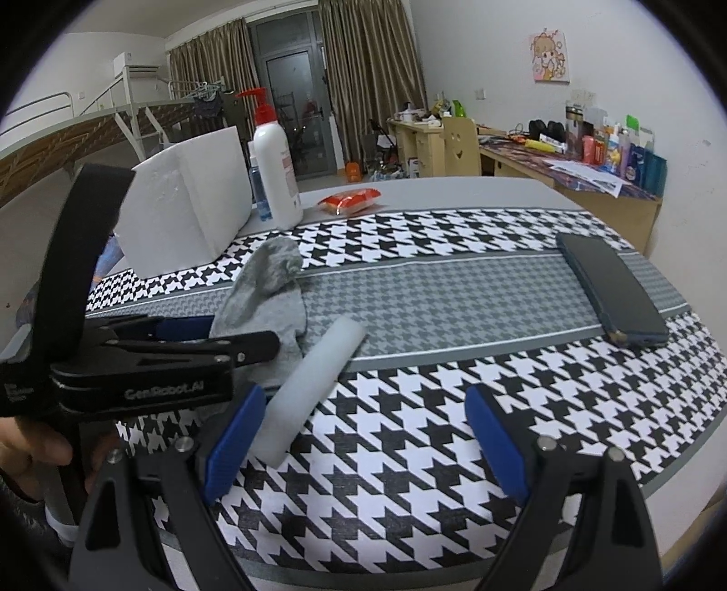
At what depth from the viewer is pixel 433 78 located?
2.27m

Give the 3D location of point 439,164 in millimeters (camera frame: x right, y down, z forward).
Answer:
(469, -907, 1531)

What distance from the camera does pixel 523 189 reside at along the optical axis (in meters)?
0.40

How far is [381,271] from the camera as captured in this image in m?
0.24

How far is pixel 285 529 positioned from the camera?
0.318ft

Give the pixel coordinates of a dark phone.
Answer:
(610, 291)

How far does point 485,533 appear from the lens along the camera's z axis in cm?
8.4

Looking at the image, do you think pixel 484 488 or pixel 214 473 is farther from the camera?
pixel 484 488

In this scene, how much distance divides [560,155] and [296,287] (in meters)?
1.06

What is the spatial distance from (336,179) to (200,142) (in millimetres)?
3385

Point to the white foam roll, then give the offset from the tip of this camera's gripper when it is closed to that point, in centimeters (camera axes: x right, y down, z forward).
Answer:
(314, 387), offset (-2.9, 0.7, 2.2)

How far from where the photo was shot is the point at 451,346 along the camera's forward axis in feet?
0.56

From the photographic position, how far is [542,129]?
80.8cm

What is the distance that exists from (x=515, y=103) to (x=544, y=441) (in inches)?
74.08

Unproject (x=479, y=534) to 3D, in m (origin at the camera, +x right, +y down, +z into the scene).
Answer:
(0.051, 0.099, 0.085)

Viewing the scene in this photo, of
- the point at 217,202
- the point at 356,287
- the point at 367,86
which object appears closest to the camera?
the point at 356,287

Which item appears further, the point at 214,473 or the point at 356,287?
the point at 356,287

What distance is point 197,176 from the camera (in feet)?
0.85

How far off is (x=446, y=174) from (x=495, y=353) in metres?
1.31
